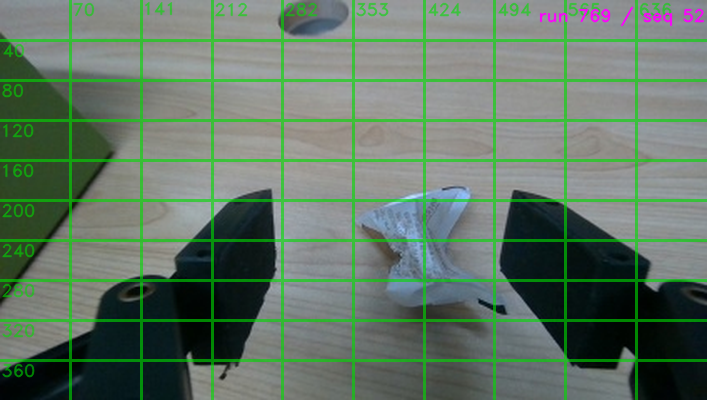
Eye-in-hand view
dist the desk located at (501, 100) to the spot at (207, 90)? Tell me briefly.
Roughly 16.8 centimetres in a straight line.
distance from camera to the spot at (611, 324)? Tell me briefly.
7.0 centimetres.
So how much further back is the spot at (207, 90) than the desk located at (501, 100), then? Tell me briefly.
Depth difference is 3.0 centimetres.
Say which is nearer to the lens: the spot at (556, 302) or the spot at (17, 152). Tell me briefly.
The spot at (556, 302) sits closer.
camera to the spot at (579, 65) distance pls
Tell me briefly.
19.7 centimetres or so.
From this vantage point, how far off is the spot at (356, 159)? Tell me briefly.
Close to 17.7 centimetres.
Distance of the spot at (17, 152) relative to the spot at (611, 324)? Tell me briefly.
That's roughly 21.0 centimetres.
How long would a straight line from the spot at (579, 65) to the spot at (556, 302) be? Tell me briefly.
Around 17.1 centimetres.
